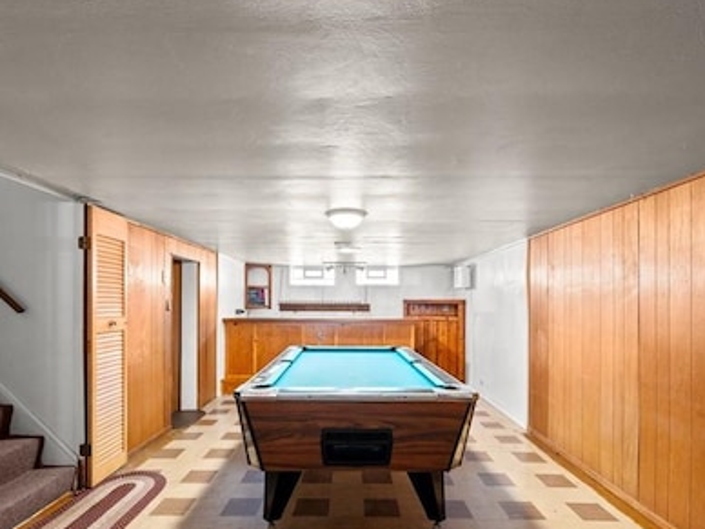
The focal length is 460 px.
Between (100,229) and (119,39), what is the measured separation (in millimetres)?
2699

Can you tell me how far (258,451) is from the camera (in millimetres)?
2358

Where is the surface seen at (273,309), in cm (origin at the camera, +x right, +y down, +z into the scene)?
(-155, 93, 898)

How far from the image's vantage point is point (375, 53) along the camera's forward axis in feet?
4.38

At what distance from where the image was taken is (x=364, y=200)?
10.5ft

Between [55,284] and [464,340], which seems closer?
[55,284]

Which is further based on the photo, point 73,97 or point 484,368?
point 484,368

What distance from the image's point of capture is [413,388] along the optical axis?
2.71 metres

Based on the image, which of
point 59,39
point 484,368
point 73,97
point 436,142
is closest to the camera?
point 59,39

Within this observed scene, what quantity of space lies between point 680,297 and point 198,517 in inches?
128

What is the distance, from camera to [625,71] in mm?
1452

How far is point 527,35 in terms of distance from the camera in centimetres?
125

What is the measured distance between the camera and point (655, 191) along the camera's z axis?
300 cm

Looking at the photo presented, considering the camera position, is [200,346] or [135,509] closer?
[135,509]

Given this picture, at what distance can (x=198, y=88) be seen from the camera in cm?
156

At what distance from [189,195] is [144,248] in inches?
63.1

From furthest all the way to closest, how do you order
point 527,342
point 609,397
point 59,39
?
point 527,342 → point 609,397 → point 59,39

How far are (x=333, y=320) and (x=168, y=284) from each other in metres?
2.72

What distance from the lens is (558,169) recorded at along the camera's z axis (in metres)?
2.53

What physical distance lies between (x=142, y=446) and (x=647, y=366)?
4.22m

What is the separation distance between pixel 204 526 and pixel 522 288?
401 centimetres

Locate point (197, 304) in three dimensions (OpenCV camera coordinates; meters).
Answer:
(-1.98, 0.53, 5.82)

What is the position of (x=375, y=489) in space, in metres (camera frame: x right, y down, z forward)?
(0.17, 1.70, 3.32)
